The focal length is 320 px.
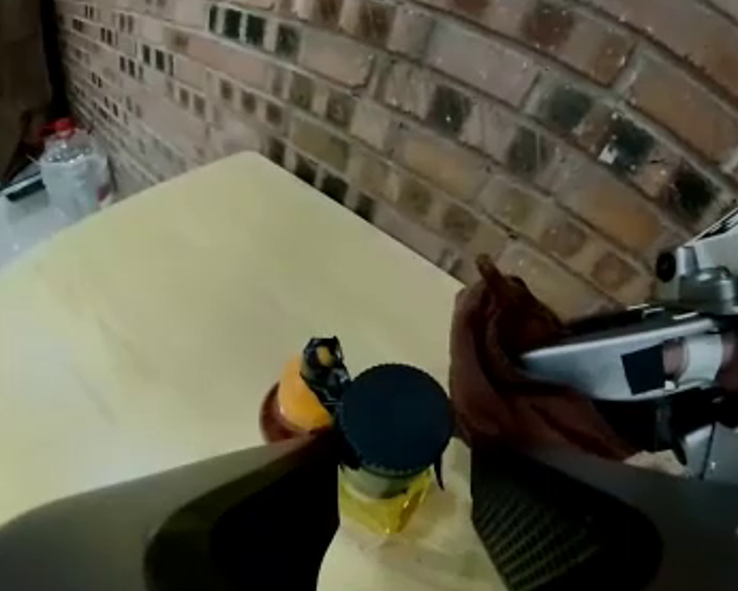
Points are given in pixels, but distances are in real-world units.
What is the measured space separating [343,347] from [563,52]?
364 millimetres

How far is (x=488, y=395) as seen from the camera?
0.142 m

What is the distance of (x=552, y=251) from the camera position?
340mm

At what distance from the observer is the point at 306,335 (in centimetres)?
33.6

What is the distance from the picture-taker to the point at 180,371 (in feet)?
0.917

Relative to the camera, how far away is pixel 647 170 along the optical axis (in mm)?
232

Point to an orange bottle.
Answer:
(306,390)

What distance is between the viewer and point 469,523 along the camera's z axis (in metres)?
0.248

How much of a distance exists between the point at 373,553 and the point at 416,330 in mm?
231

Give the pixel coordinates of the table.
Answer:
(118, 345)

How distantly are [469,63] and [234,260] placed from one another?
342mm

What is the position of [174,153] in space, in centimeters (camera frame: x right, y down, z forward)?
(-50.6, -36.0, 73.0)

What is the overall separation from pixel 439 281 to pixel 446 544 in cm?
31.0

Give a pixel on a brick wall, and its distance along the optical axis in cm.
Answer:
(525, 26), 22.6 cm

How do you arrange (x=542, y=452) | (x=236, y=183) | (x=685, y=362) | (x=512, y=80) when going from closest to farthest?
1. (x=542, y=452)
2. (x=685, y=362)
3. (x=512, y=80)
4. (x=236, y=183)

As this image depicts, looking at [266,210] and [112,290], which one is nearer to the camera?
[112,290]

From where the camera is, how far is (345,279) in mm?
396

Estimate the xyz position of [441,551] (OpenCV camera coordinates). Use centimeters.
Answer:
(5.7, 21.8, 22.9)

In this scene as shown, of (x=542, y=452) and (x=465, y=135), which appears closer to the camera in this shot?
(x=542, y=452)

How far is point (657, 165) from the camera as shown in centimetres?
22.4
